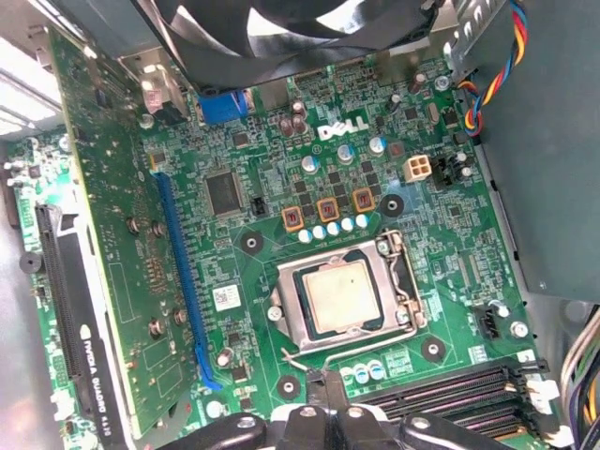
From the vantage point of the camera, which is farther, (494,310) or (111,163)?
(494,310)

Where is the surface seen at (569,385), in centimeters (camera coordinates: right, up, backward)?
(13.1, -7.6, -17.9)

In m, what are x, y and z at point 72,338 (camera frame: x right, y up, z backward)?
(-0.112, -0.054, -0.181)

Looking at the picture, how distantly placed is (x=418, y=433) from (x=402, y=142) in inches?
5.80

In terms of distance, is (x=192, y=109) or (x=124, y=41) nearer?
(x=124, y=41)

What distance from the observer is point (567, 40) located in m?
0.129

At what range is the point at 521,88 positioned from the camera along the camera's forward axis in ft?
0.521

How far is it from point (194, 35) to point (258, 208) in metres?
0.085

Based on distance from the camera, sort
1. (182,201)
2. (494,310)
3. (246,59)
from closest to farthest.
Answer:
(246,59), (494,310), (182,201)

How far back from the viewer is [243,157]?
0.198m

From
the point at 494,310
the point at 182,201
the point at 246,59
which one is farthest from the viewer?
the point at 182,201

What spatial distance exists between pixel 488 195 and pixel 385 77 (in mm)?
82

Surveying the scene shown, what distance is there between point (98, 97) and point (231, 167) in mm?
69

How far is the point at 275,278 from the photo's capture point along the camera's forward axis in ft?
0.632

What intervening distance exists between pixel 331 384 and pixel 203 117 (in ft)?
0.476

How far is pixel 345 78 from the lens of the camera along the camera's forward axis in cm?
20.0

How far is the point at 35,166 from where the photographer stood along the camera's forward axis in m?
0.201

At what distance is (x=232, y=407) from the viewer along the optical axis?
0.616 ft

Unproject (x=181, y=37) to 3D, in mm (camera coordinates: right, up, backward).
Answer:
(-38, 62, -118)

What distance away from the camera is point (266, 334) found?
19.0 cm

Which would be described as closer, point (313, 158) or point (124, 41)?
point (124, 41)

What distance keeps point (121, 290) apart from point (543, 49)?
181 mm

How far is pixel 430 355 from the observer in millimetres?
186
